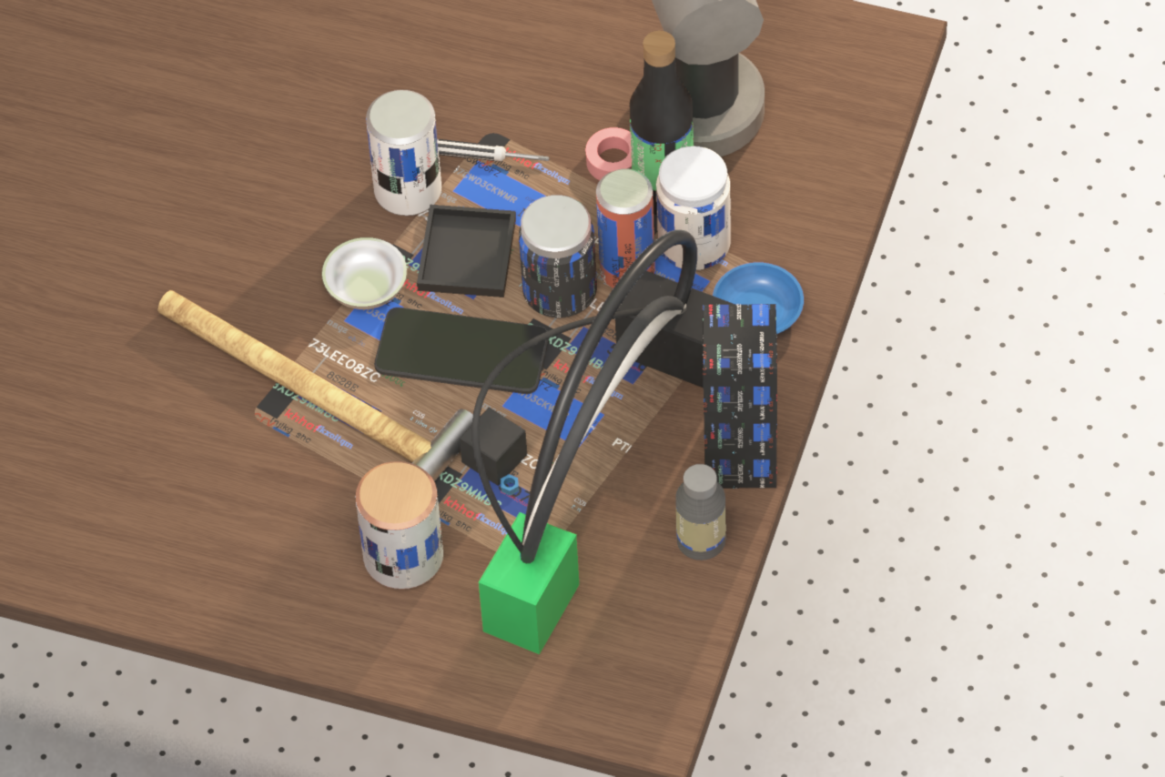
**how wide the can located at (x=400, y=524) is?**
0.07m

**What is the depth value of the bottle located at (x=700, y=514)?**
4.25m

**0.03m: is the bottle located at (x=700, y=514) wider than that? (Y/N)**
Y

